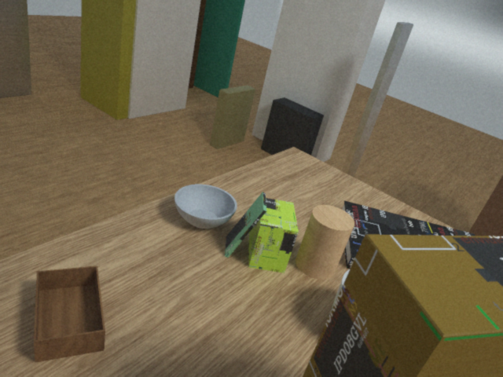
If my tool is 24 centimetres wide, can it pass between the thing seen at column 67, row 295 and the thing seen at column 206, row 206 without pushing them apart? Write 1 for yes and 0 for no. 0
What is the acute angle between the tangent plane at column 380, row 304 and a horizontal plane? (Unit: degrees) 90
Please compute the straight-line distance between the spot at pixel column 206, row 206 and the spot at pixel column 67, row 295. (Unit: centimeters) 25
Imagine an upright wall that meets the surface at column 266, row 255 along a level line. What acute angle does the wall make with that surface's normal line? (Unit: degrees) 90
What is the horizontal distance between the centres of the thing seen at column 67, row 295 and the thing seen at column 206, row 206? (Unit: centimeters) 25
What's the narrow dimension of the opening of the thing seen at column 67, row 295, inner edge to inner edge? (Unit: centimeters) 6
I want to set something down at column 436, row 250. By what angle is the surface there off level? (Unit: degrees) 0
